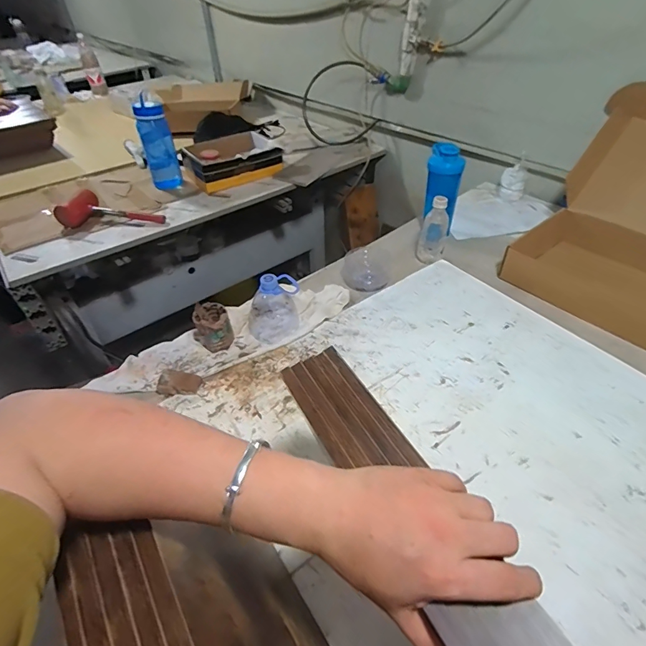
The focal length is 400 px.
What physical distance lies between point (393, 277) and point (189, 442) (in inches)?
31.12

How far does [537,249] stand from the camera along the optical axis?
977mm

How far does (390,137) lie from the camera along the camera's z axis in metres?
1.61

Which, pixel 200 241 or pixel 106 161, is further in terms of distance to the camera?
pixel 106 161

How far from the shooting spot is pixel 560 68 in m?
1.18

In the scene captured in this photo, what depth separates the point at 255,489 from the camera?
0.25 meters

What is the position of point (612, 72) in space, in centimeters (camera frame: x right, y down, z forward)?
(81.0, -70.2, 112.6)

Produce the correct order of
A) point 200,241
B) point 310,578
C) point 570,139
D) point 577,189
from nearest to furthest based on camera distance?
point 310,578
point 577,189
point 570,139
point 200,241

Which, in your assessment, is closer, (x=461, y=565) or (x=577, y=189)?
(x=461, y=565)

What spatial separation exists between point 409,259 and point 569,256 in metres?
0.37

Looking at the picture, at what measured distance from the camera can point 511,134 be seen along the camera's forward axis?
1.33 metres

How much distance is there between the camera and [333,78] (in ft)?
5.05

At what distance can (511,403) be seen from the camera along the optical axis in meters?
0.67

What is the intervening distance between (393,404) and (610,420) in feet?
1.12

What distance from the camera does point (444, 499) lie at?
0.26m

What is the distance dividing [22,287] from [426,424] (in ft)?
3.62

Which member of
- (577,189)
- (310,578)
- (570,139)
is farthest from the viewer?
(570,139)

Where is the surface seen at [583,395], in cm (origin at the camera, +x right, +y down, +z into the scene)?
(43.9, 12.2, 67.8)

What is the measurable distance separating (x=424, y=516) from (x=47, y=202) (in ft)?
5.54

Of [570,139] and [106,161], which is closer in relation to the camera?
[570,139]

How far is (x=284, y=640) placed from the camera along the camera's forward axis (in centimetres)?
33.9

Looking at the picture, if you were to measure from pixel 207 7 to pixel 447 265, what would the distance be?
2140 millimetres

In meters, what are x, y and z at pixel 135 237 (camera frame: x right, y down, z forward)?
(-0.565, -0.257, 1.215)
